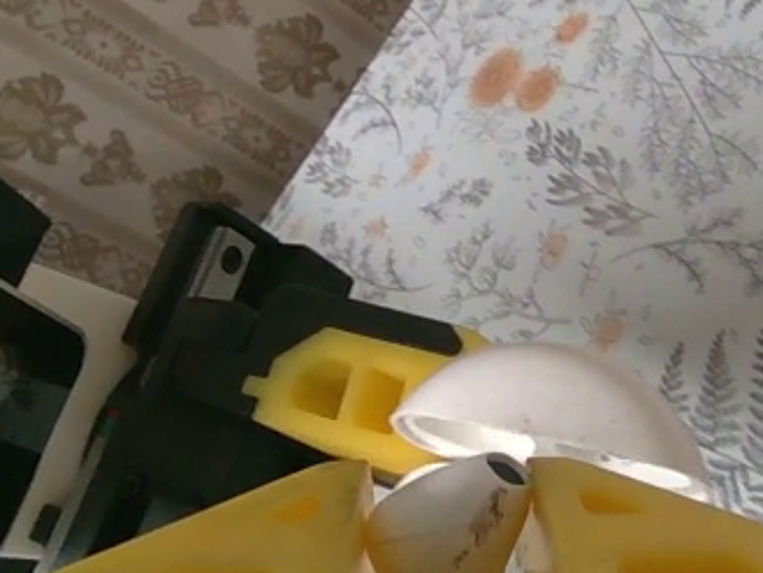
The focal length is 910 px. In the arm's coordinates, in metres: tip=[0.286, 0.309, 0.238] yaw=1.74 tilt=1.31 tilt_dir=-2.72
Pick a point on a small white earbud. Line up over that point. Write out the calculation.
Small white earbud: pixel (444, 534)
Where the gripper would land: (449, 502)
Offset right in the picture ≈ 0.007 m
Offset up in the picture ≈ -0.007 m
Picture right, in the arm's axes = (cos(yaw), sin(yaw)) = (cos(1.74), sin(1.74)) = (-0.168, 0.986)
Picture up, in the arm's axes = (-sin(yaw), cos(yaw)) = (-0.986, -0.168)
Move = offset right × picture right + offset up × picture up = 0.007 × (-0.168, 0.986) + (-0.007) × (-0.986, -0.168) = (0.006, 0.008) m
New position = tip + move = (0.286, 0.309) + (0.006, 0.008) = (0.292, 0.317) m
Distance to move = √(0.006² + 0.008²) = 0.010 m
Lined up before the move (within 0.02 m)? 0.010 < 0.02, so yes
